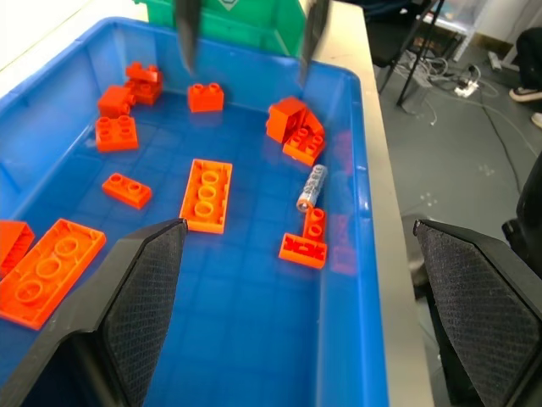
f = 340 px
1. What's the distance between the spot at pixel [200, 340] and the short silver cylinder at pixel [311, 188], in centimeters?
13.5cm
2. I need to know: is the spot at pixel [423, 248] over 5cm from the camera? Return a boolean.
True
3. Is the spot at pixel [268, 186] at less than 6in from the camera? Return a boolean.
False
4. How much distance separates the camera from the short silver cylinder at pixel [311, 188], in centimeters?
25.8cm
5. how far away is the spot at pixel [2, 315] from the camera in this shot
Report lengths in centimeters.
16.7cm
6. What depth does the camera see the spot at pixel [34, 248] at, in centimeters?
18.8cm
